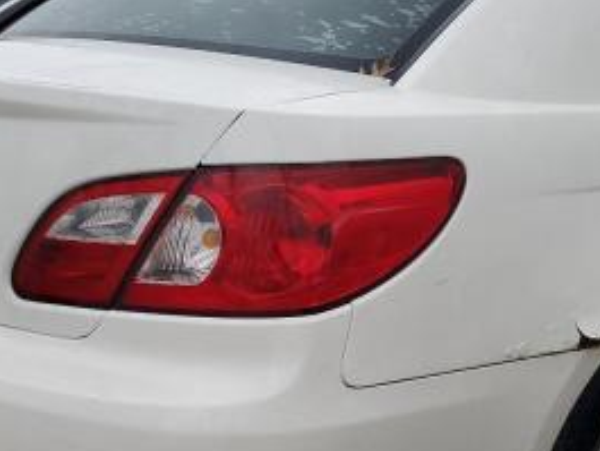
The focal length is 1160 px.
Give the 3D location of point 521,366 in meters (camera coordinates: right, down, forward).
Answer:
(0.36, 0.23, 1.85)

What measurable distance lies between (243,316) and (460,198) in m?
0.40

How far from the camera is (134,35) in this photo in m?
2.40

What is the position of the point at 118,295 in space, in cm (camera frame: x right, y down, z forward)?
(-27, 10, 174)

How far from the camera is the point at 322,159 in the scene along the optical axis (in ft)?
5.62

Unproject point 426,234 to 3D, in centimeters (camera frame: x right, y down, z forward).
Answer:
(19, 1, 176)

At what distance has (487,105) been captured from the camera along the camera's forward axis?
1.94m

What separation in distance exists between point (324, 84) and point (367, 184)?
25 centimetres

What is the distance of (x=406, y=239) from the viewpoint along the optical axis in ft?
5.71

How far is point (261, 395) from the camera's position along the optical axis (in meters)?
1.63

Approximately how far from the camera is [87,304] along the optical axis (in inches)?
69.0

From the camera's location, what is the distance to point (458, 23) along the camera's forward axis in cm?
206

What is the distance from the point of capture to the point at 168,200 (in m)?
1.72

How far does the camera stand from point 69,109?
1801 millimetres
